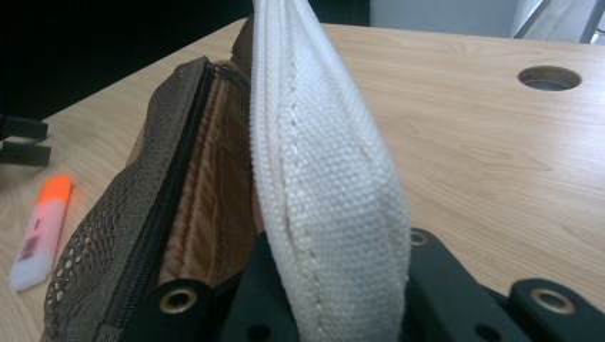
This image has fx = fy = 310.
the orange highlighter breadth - 1.1 inches
